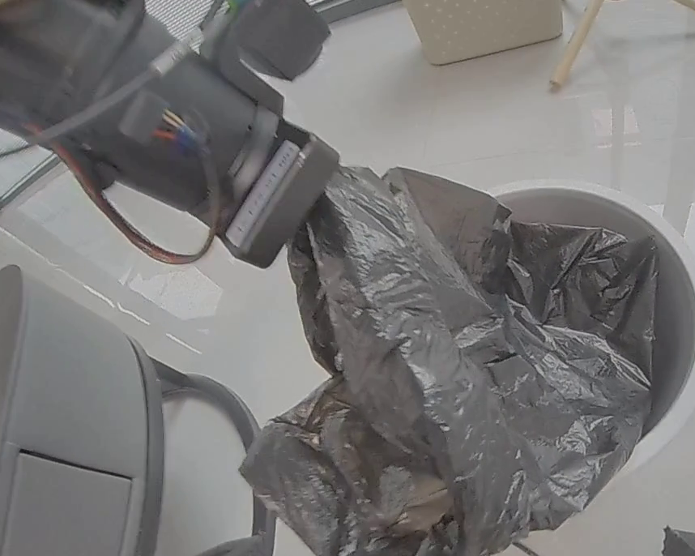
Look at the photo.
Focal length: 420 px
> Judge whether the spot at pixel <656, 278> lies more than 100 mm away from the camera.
yes
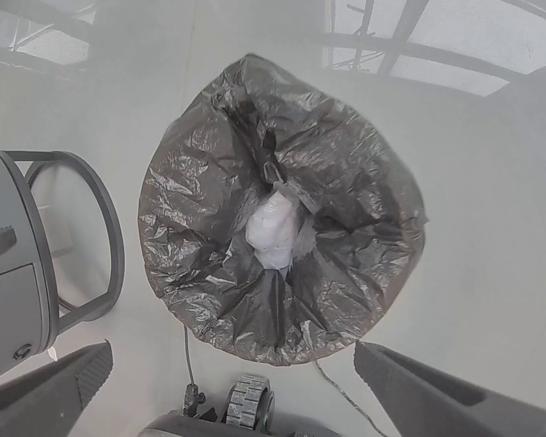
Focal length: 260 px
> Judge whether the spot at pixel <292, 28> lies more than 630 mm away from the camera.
no
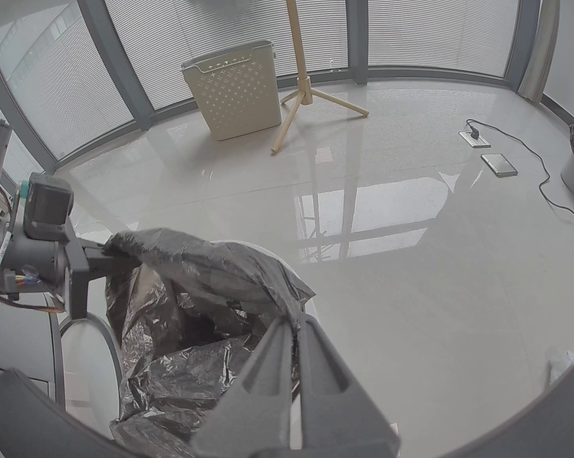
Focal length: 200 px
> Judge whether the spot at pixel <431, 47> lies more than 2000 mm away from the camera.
no
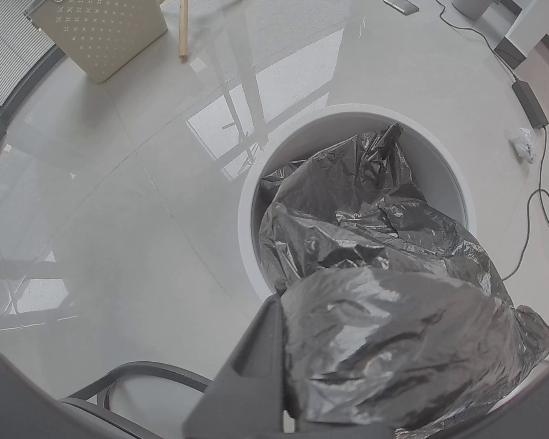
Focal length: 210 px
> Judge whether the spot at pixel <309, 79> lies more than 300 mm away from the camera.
yes
